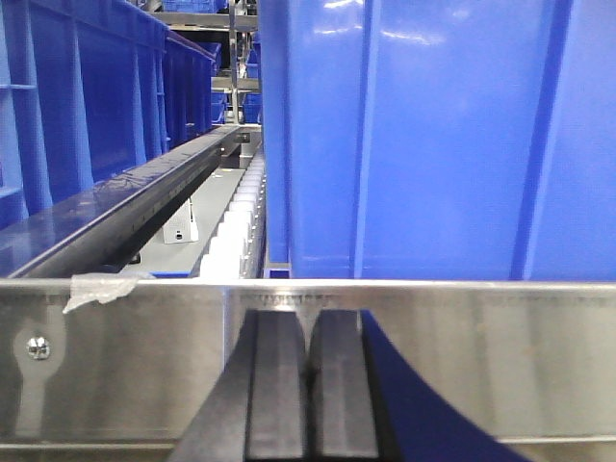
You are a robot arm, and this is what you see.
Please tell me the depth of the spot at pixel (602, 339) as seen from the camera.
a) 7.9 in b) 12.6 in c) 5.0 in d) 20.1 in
a)
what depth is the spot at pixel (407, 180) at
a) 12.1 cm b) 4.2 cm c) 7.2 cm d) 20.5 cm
d)
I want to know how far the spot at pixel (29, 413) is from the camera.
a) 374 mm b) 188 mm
b)
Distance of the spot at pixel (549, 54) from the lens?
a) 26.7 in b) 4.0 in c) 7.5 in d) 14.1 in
c)
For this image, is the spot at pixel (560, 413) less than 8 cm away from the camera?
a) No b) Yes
a)
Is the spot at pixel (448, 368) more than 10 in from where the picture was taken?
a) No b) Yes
a)
